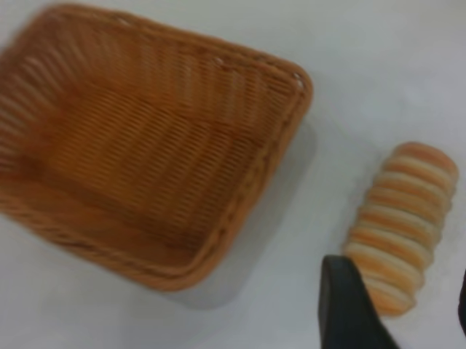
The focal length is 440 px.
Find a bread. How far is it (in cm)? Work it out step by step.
Pixel: (405, 249)
Opposite edges: (388, 252), (396, 234)
Size in the image = sqrt((396 - 388)^2 + (252 - 234)^2) = 20 px
Physical size ≈ 1.5 cm
Depth = focal length * physical size / size in the image = 440 * 1.5 / 20 = 33.0 cm
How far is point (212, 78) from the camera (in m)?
0.423
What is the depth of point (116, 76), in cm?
49.0
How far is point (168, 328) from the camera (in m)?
0.376
